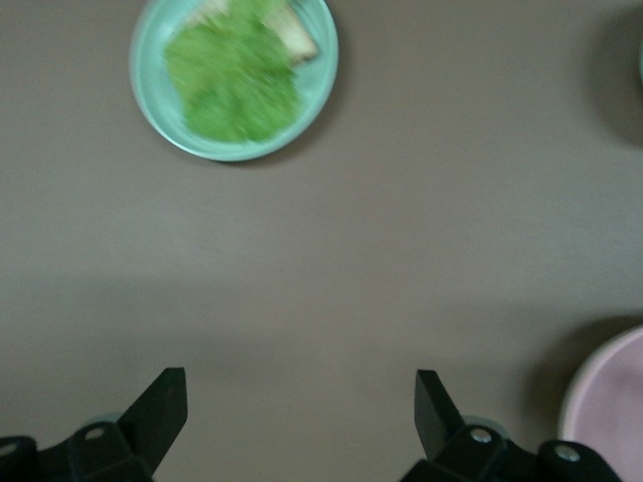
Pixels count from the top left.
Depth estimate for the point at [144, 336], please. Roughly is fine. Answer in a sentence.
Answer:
Relative to the camera, the point at [144, 336] sits at a depth of 15 inches.
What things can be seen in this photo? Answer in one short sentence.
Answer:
A turquoise plate with leafy green and pale food on it, part of a pink dish, and two black gripper fingers are in view.
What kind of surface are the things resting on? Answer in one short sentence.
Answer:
They are resting on a plain, smooth, greyish-beige surface.
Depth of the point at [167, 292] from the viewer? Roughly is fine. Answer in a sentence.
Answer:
Measured from the camera, the point at [167, 292] is 15 inches away.
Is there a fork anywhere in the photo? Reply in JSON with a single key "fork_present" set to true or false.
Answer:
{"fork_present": false}
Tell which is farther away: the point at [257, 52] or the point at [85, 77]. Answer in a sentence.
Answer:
As for the point at [257, 52] and the point at [85, 77], the farther away is the point at [85, 77].
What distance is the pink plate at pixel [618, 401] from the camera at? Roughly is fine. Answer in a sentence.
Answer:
The distance from the camera to the pink plate at pixel [618, 401] comes out to 13 inches.
